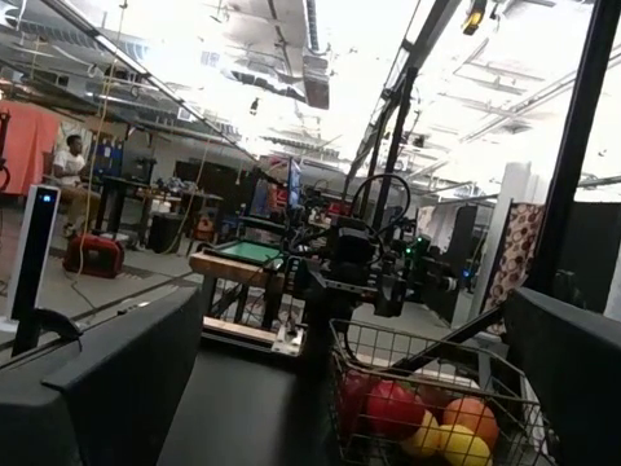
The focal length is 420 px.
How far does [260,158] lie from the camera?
571.9 centimetres

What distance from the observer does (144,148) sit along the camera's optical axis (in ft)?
18.702

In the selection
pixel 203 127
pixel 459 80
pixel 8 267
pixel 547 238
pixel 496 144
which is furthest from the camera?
pixel 203 127

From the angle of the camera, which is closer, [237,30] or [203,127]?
[237,30]

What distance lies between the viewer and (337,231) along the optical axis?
673 mm

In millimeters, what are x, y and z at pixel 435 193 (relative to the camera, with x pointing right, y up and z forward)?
(1614, 509, 5380)

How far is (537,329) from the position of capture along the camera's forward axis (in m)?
0.092

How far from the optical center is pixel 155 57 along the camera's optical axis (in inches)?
208.85

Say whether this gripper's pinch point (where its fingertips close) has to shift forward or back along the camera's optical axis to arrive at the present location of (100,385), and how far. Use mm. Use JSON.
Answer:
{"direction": "back", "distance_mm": 43}

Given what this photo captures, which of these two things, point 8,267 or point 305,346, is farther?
point 8,267

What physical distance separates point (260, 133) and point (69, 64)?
2532 millimetres

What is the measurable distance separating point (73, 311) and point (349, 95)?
3.820 m

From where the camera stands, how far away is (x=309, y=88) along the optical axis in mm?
5121

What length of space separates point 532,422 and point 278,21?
442.8 centimetres

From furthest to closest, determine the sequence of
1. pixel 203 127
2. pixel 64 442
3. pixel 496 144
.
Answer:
1. pixel 203 127
2. pixel 496 144
3. pixel 64 442

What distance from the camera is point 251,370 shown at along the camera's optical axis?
2.286 feet

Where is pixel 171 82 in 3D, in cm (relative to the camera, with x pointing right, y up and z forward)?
(-178.8, 194.1, 544.3)

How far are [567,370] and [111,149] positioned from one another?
5948mm

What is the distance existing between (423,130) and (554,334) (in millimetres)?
5473

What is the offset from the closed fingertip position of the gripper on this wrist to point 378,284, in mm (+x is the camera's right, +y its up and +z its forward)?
(87, -55, 505)

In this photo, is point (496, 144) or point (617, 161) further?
point (496, 144)

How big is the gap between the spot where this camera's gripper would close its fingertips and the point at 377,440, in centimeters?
48.7

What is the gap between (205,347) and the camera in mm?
753

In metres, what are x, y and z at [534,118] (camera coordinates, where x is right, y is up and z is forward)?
(2.557, 1.304, 4.692)

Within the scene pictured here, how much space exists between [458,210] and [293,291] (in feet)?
16.078

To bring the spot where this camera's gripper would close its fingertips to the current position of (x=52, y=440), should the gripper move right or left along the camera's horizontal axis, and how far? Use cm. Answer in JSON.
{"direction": "left", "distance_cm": 4.8}

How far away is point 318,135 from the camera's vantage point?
5607mm
